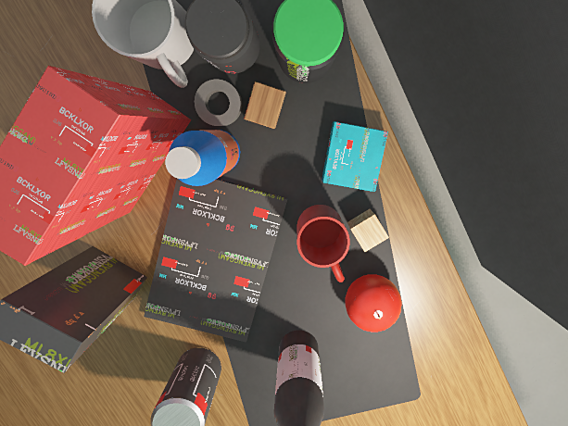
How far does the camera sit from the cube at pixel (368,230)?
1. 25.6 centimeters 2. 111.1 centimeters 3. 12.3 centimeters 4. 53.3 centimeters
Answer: 4
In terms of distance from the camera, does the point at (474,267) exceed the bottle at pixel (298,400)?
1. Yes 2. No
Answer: 1
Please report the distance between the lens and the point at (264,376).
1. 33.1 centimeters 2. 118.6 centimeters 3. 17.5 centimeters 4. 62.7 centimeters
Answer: 4
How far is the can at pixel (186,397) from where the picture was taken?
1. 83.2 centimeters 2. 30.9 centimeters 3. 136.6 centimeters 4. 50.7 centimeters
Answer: 4
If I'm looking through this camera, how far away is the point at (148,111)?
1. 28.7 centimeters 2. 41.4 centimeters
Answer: 2
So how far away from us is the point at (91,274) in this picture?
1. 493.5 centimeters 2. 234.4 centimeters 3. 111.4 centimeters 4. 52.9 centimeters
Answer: 4
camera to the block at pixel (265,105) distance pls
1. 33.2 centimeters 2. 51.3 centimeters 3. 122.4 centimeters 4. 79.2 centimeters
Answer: 2
